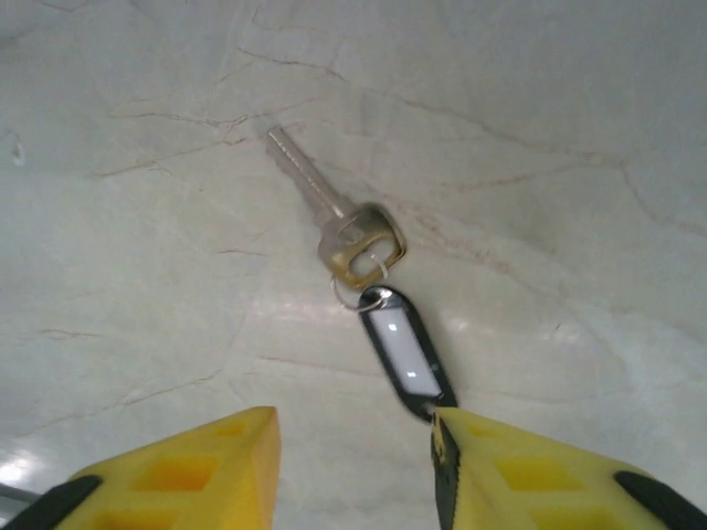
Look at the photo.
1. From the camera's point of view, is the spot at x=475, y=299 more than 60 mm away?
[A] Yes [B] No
A
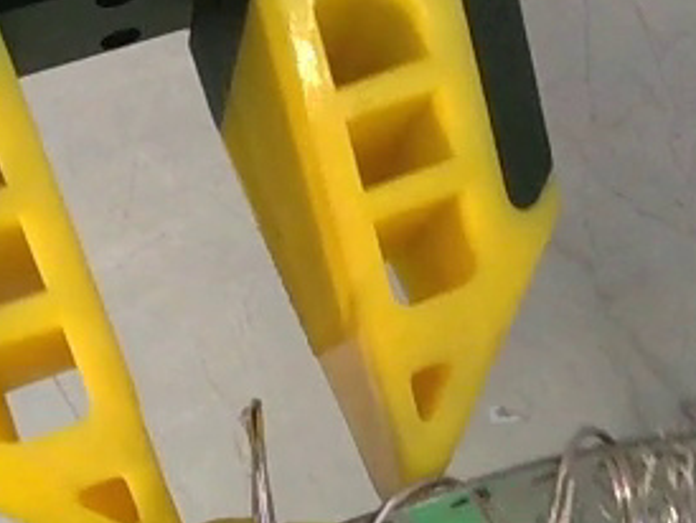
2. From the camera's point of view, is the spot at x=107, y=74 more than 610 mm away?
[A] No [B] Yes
A
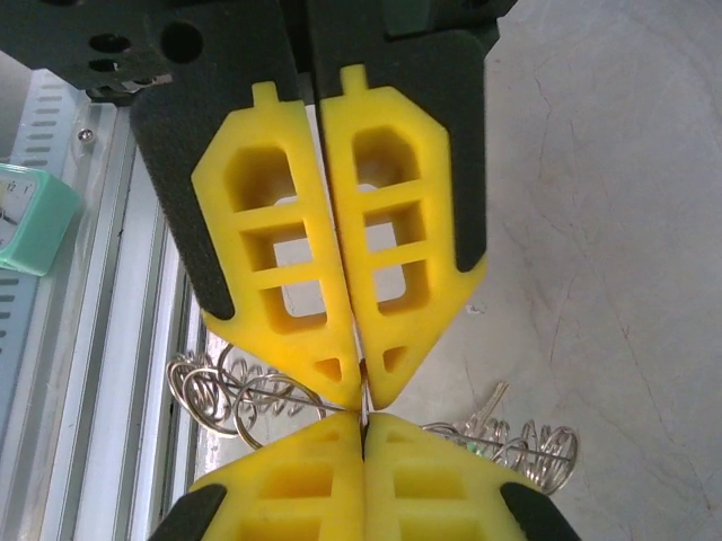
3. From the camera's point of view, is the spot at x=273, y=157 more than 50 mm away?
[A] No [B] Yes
B
